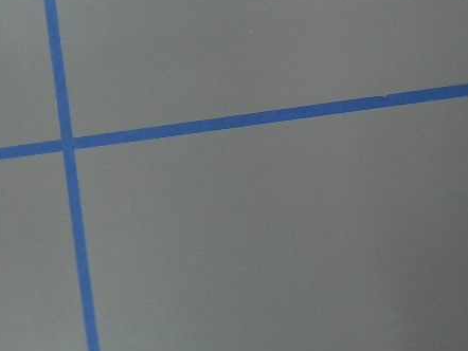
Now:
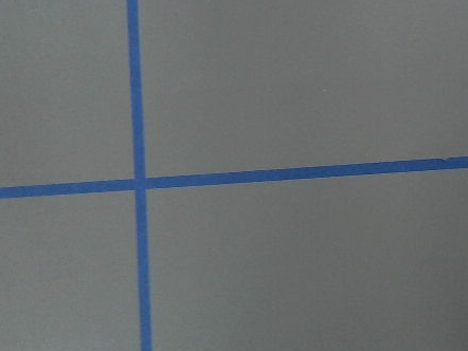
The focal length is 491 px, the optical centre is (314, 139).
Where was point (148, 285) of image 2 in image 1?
[82, 252]
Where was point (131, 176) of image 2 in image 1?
[58, 136]
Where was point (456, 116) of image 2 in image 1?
[394, 50]
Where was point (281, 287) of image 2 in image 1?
[221, 244]
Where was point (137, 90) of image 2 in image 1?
[58, 47]
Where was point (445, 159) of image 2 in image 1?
[385, 95]
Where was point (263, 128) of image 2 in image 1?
[191, 77]
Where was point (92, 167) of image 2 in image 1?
[17, 131]
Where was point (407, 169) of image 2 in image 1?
[345, 110]
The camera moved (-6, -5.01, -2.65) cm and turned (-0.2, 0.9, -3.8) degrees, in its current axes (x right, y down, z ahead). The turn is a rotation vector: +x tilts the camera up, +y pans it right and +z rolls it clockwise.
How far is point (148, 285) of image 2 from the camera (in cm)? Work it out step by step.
Match in image 1: (82, 252)
Lens distortion: small
Without the rotation = (82, 252) rotated by (0.2, -0.9, 3.8) degrees = (66, 235)
Parallax in x = 66 - 148 = -82 px
Pixels from centre = 66 - 314 = -248 px
Depth = (focal length * move right - pixels from centre * move ahead) / parallax = (491 * (-6) - (-248) * (-2.65)) / (-82) = (-2946 - 657.2) / (-82) = -3603.2 / (-82) = 43.9 cm
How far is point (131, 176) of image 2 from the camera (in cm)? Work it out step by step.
Match in image 1: (58, 136)
Lens distortion: small
Without the rotation = (58, 136) rotated by (0.2, -0.9, 3.8) degrees = (49, 117)
Parallax in x = 49 - 131 = -82 px
Pixels from centre = 49 - 314 = -265 px
Depth = (focal length * move right - pixels from centre * move ahead) / parallax = (491 * (-6) - (-265) * (-2.65)) / (-82) = (-2946 - 702.25) / (-82) = -3648.25 / (-82) = 44.5 cm
